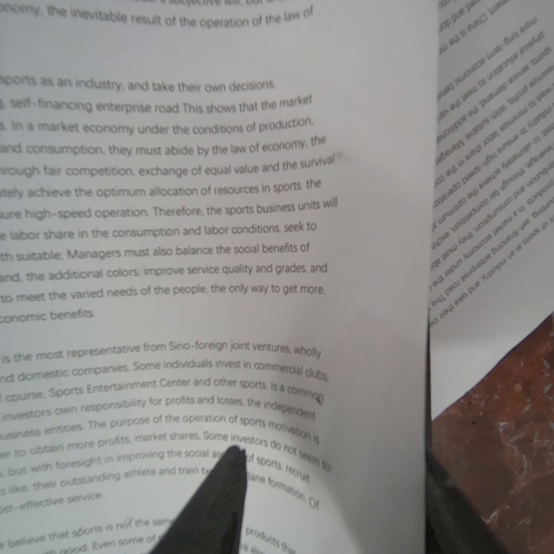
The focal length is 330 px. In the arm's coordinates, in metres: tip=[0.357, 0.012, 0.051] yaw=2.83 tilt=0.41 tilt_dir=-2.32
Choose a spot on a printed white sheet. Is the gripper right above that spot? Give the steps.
Printed white sheet: pixel (120, 230)
Spot straight below the gripper: (302, 394)
Error right in the image ≈ -0.062 m
Error up in the image ≈ 0.062 m
Image right, in the arm's axes = (cos(yaw), sin(yaw)) = (cos(2.83), sin(2.83)) = (-0.952, 0.307)
Image up, in the arm's axes = (-sin(yaw), cos(yaw)) = (-0.307, -0.952)
Move = error right · image right + error up · image up = -0.062 · (-0.952, 0.307) + 0.062 · (-0.307, -0.952) = (0.040, -0.078) m
Goal = tip + move = (0.357, 0.012) + (0.040, -0.078) = (0.397, -0.066) m
Distance to move = √(0.040² + (-0.078)²) = 0.088 m
Lined up (within 0.02 m)? 0.088 ≥ 0.02, so no
